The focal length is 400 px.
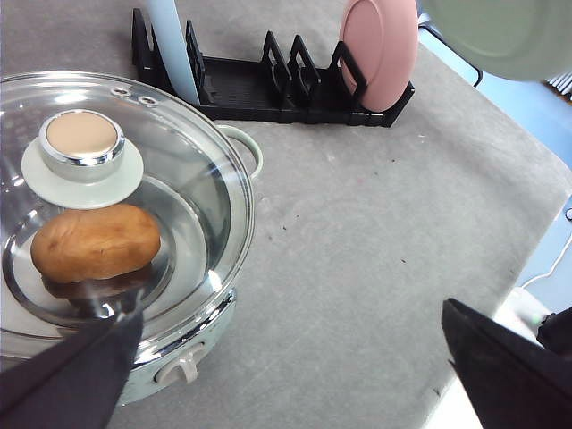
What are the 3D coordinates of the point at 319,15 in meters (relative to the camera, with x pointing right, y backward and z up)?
(0.047, -0.862, 0.419)

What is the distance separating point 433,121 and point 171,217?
55.3cm

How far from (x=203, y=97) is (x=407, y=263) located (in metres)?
0.35

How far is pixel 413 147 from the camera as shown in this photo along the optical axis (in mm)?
702

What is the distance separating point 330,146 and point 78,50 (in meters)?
0.38

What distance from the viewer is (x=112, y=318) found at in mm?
102

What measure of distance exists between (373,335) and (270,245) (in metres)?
0.16

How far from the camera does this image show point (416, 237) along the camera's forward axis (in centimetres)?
57.7

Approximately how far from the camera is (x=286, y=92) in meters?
0.59

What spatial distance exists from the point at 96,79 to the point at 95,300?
0.19m

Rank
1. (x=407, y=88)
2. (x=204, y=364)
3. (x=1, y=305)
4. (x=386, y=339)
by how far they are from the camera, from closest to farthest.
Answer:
1. (x=1, y=305)
2. (x=204, y=364)
3. (x=386, y=339)
4. (x=407, y=88)

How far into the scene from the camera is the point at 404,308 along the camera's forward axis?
1.633 ft

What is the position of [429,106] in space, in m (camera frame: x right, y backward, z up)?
(0.258, -0.798, 0.210)

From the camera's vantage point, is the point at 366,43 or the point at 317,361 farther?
the point at 366,43

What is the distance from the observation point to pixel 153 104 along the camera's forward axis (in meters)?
0.35

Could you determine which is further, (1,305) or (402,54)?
(402,54)

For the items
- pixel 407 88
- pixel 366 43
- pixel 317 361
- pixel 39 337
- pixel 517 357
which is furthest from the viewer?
pixel 407 88

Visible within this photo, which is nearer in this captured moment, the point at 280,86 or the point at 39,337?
the point at 39,337

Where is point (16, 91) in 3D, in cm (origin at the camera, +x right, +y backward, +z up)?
(-22.0, -31.9, 9.6)

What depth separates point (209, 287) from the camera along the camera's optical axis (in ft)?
0.96

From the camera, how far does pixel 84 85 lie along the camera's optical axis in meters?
0.34

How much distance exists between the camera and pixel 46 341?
0.24 metres

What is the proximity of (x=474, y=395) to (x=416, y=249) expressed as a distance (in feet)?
1.58
